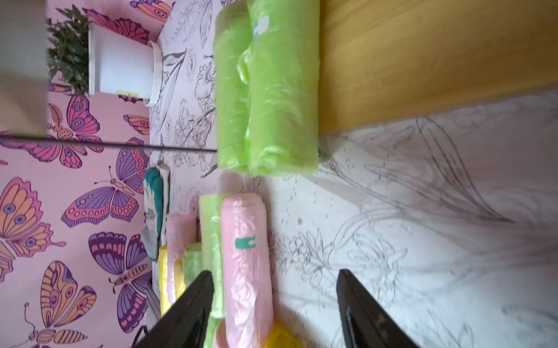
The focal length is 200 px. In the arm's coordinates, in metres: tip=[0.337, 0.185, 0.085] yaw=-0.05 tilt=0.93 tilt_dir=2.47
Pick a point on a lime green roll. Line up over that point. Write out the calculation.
Lime green roll: at (210, 201)
Going straight down, the gripper lands at: (352, 244)
Offset right in the image: about -0.156 m
Offset up in the image: about 0.018 m
Image right, in the arm's axes = (cos(yaw), sin(yaw)) = (cos(-0.05), sin(-0.05)) = (0.999, -0.050)
Image up, in the arm's axes = (-sin(yaw), cos(yaw)) = (0.050, 0.999)
Move = offset right * image right + offset up * image up = -0.156 * (0.999, -0.050) + 0.018 * (0.050, 0.999) = (-0.155, 0.026) m
Target = tip + move = (0.337, 0.185) + (-0.155, 0.026) = (0.182, 0.211) m
Length of the move = sqrt((-0.155)^2 + 0.026^2) = 0.157 m
Lined up already (within 0.02 m)? 0.157 >= 0.02, so no
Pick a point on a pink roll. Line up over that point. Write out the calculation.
Pink roll: at (247, 277)
Going straight down, the gripper lands at: (352, 244)
Offset right in the image: about -0.083 m
Offset up in the image: about -0.041 m
Image right, in the arm's axes = (cos(yaw), sin(yaw)) = (cos(-0.05), sin(-0.05)) = (0.999, -0.050)
Image up, in the arm's axes = (-sin(yaw), cos(yaw)) = (0.050, 0.999)
Move = offset right * image right + offset up * image up = -0.083 * (0.999, -0.050) + (-0.041) * (0.050, 0.999) = (-0.085, -0.037) m
Target = tip + move = (0.337, 0.185) + (-0.085, -0.037) = (0.252, 0.148) m
Length of the move = sqrt((-0.085)^2 + (-0.037)^2) = 0.093 m
Lined up already (within 0.02 m)? 0.093 >= 0.02, so no
